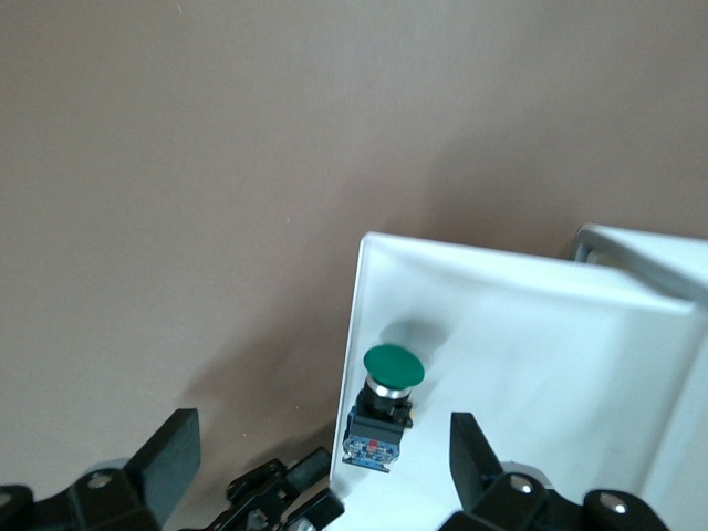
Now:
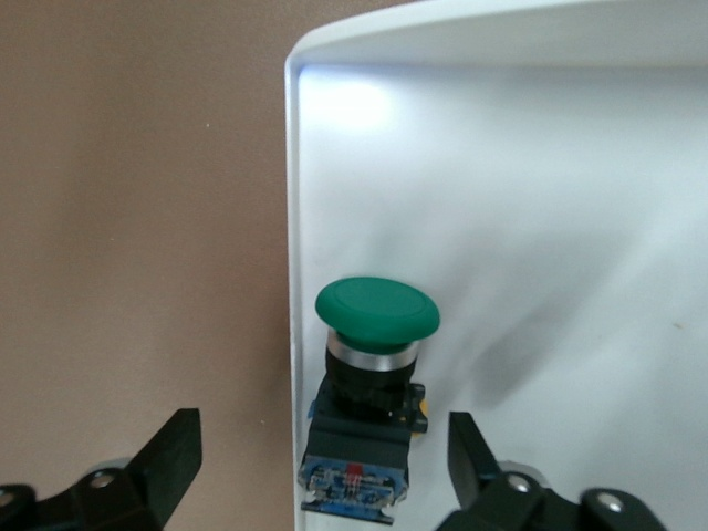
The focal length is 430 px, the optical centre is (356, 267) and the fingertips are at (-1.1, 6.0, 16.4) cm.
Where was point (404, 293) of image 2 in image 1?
[409, 360]
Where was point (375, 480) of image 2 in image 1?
[383, 449]
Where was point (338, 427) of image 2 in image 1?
[367, 422]
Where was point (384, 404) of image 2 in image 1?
[392, 413]
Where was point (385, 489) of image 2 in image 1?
[387, 454]
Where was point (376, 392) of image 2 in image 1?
[388, 407]
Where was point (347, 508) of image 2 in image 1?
[366, 463]
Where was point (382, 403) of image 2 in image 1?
[391, 412]
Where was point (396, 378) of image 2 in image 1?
[399, 402]
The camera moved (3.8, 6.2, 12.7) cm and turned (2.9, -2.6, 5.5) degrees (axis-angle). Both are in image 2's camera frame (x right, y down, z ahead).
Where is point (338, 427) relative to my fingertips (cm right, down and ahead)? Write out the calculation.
Match in image 1: (367, 422)
Lens distortion: small
With the camera's turn undone = (367, 422) rotated by (-2.9, 2.6, -5.5) degrees = (403, 445)
Disparity in x = 403 − 338 = 65 px
Pixels from centre = 403 − 356 = 47 px
Depth = (focal length × move right − pixels from centre × move ahead) / disparity = (430 × 3.8 − 47 × 12.7) / 65 = (1634 − 596.9) / 65 = 1037.1 / 65 = 16.0 cm
Right of the camera = (x − centre x) × depth / focal length = (338 − 356) × 16.0 / 430 = -0.7 cm
Down from the camera = (y − centre y) × depth / focal length = (427 − 267) × 16.0 / 430 = 6.0 cm
Offset = (right, down, depth) − fingertips = (-0.7, 6.0, 16.0) − (-1.1, 6.0, 16.4) = (0.4, 0.0, -0.4) cm
Would the fingertips close on that exact spot? yes
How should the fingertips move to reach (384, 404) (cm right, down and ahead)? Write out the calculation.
Match in image 1: (392, 413)
Lens distortion: small
With the camera's turn undone = (392, 413) rotated by (-2.9, 2.6, -5.5) degrees = (428, 433)
Disparity in x = 428 − 384 = 44 px
Pixels from centre = 428 − 356 = 72 px
Depth = (focal length × move right − pixels from centre × move ahead) / disparity = (430 × 3.8 − 72 × 12.7) / 44 = (1634 − 914.4) / 44 = 719.6 / 44 = 16.4 cm
Right of the camera = (x − centre x) × depth / focal length = (384 − 356) × 16.4 / 430 = 1.1 cm
Down from the camera = (y − centre y) × depth / focal length = (404 − 267) × 16.4 / 430 = 5.2 cm
Offset = (right, down, depth) − fingertips = (1.1, 5.2, 16.4) − (-1.1, 6.0, 16.4) = (2.2, -0.8, 0.0) cm
Would the fingertips close on that exact spot? maybe
